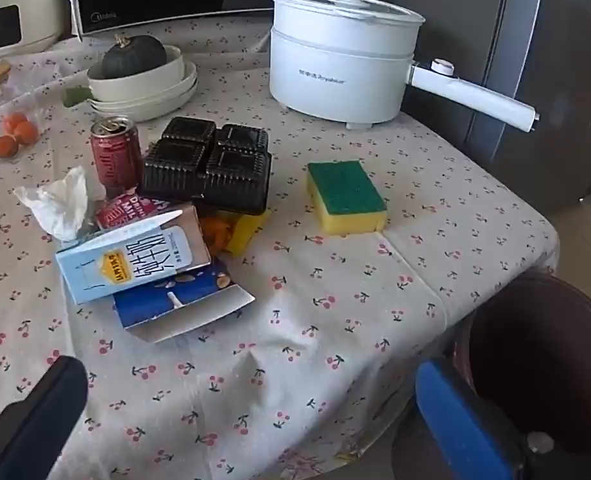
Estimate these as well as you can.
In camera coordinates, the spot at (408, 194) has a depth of 44 cm.
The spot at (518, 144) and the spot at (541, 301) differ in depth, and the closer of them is the spot at (541, 301).
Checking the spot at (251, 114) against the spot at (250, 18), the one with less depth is the spot at (251, 114).
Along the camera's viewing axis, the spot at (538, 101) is 58 cm out.
